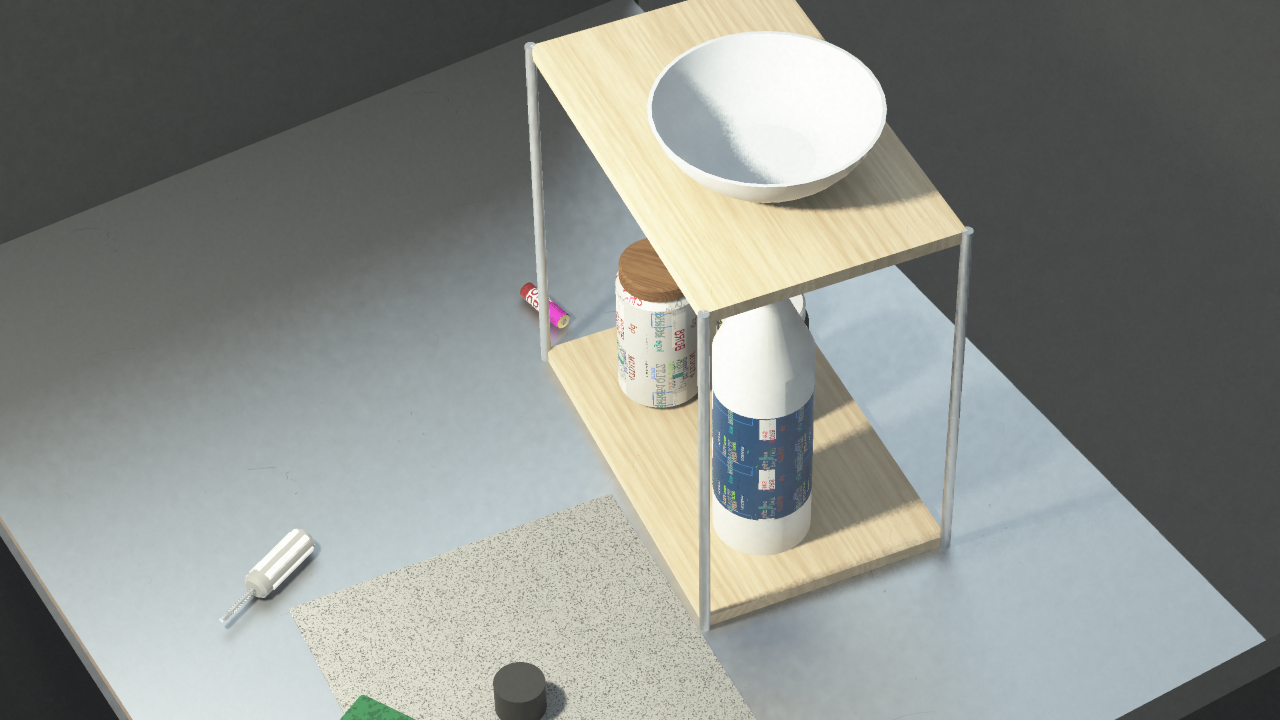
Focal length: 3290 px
<question>The screwdriver at x=275, y=567 is how far from the camera?</question>
<answer>8.2 feet</answer>
<question>What is the distance between the cap at x=520, y=692 and the bowl at x=766, y=114, measured point to point?</question>
<answer>1.5 feet</answer>
<question>I want to know how far the cap at x=520, y=692 is from the camera.</question>
<answer>7.9 feet</answer>
<question>Calculate the distance from the battery at x=554, y=308 to pixel x=659, y=534.</question>
<answer>0.9 feet</answer>
<question>How far from the camera would you say the battery at x=554, y=308 is?</question>
<answer>8.9 feet</answer>
<question>From the camera's point of view, is pixel x=871, y=284 or pixel x=927, y=233 farther away?</question>
<answer>Pixel x=871, y=284</answer>
